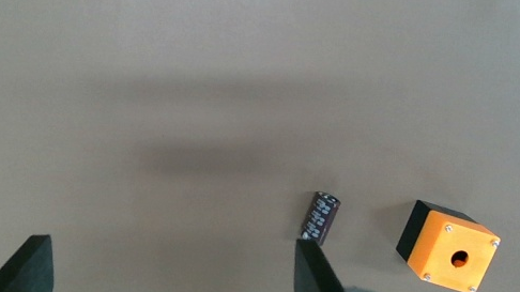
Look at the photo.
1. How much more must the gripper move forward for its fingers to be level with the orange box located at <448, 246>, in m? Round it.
0.30 metres
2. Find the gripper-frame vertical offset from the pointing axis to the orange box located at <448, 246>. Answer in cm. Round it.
15 centimetres down
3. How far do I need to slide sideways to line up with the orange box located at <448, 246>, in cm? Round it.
30 centimetres to the right
